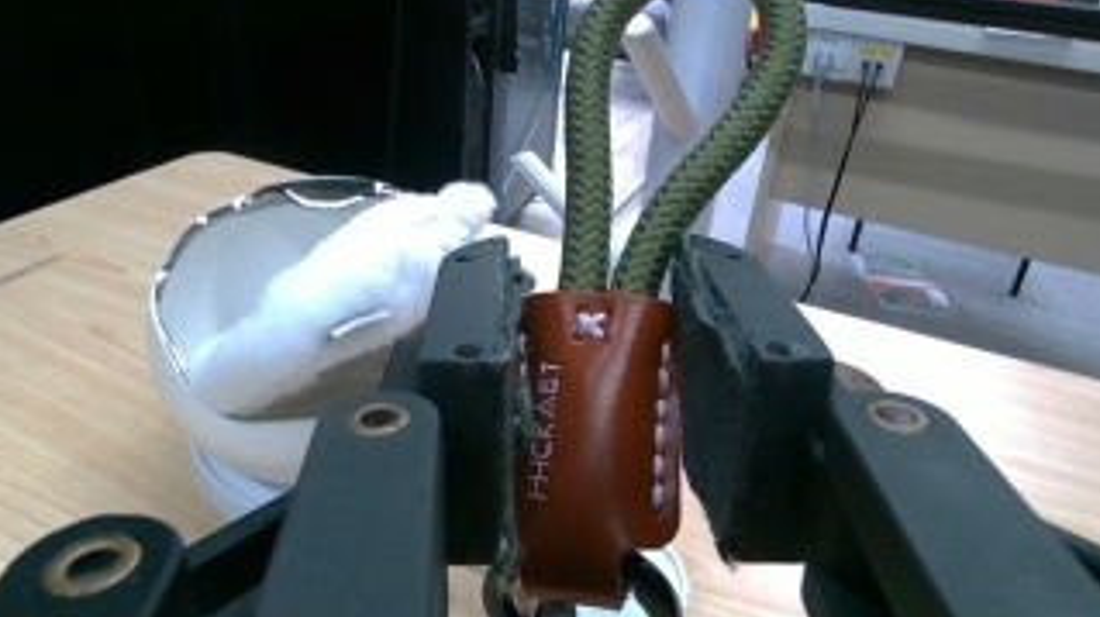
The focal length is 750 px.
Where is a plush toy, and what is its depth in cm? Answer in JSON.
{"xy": [343, 301], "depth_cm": 23.7}
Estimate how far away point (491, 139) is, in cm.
167.6
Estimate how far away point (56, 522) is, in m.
0.30
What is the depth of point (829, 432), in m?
0.07
